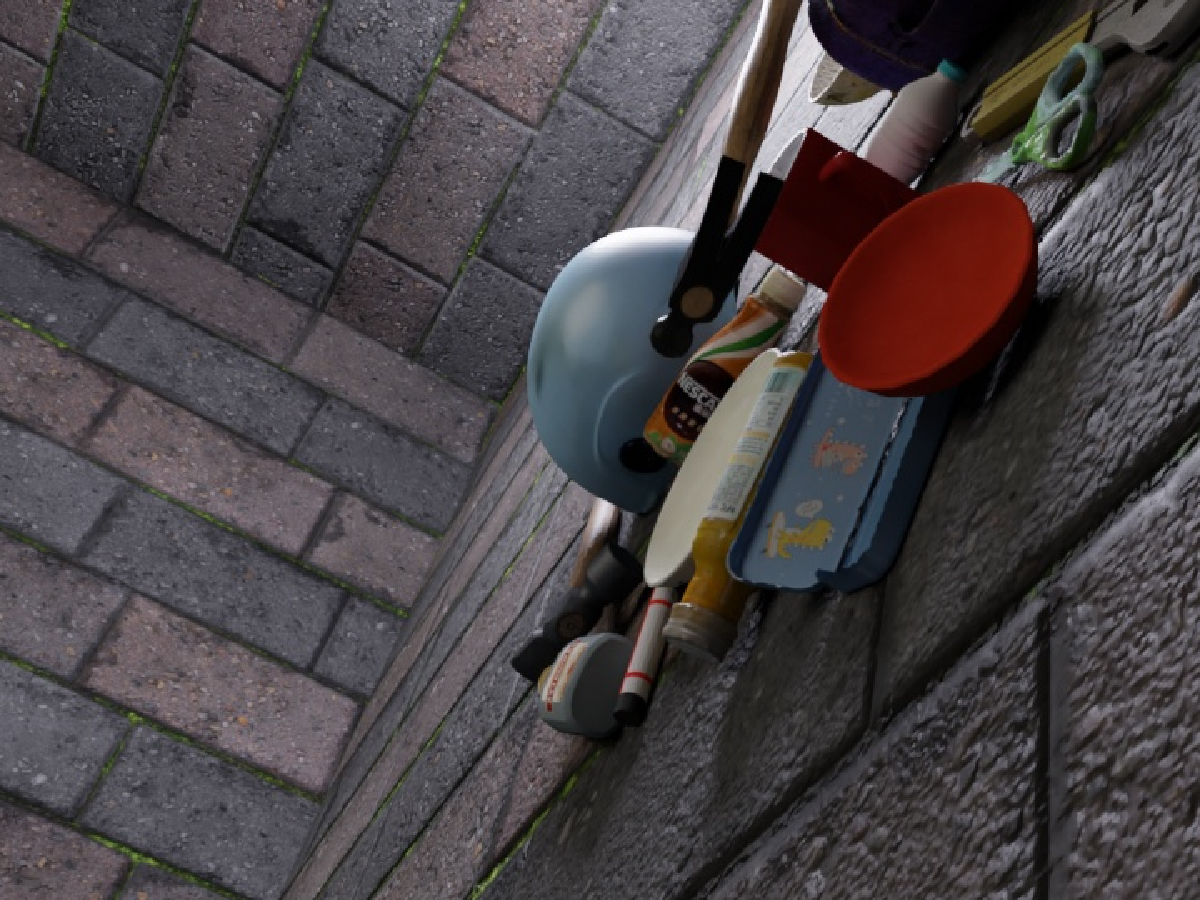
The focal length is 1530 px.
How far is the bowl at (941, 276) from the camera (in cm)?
74.4
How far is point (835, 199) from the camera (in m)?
0.927
